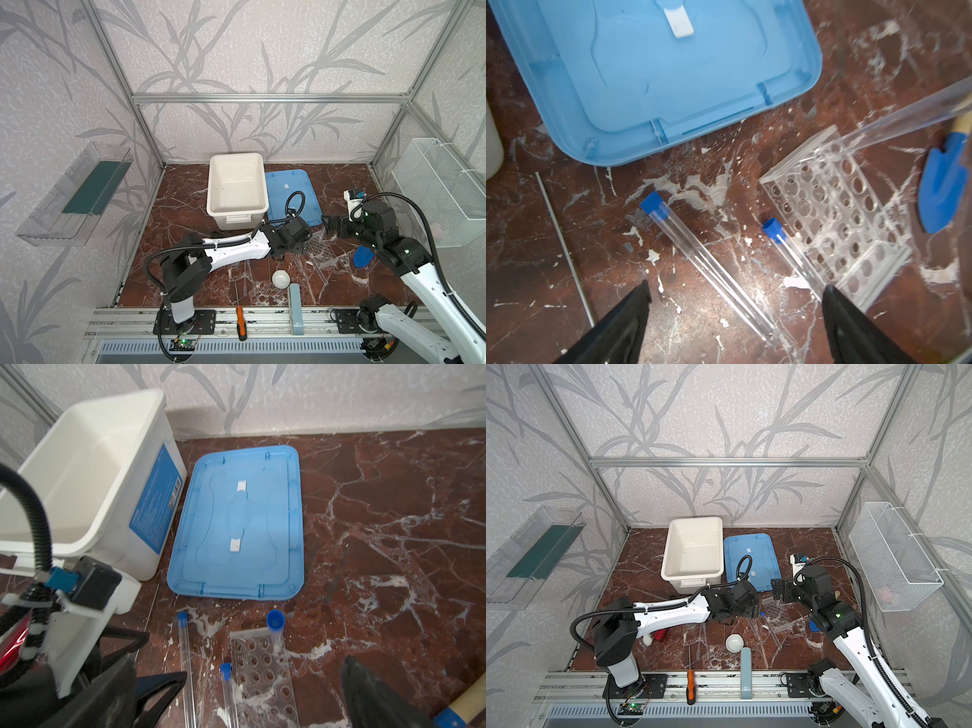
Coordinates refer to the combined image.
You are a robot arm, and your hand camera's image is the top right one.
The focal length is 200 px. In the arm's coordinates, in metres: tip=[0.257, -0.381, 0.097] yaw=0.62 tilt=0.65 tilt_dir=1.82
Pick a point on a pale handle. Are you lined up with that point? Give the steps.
Pale handle: at (964, 123)
Going straight down, the gripper lands at: (706, 257)
Gap right in the image: about 0.315 m
Gap up in the image: about 0.135 m
Image right, in the arm's axes = (cos(yaw), sin(yaw)) = (cos(0.62), sin(0.62)) = (0.814, 0.581)
Image up, in the arm's axes = (-sin(yaw), cos(yaw)) = (-0.581, 0.814)
Move = gap right * image right + gap up * image up = 0.315 * (0.814, 0.581) + 0.135 * (-0.581, 0.814) = (0.178, 0.293) m
New position = tip + move = (0.257, -0.381) + (0.178, 0.293) = (0.435, -0.088) m
Distance to move = sqrt(0.178^2 + 0.293^2) = 0.343 m
Lined up (within 0.02 m)? 0.343 >= 0.02, so no
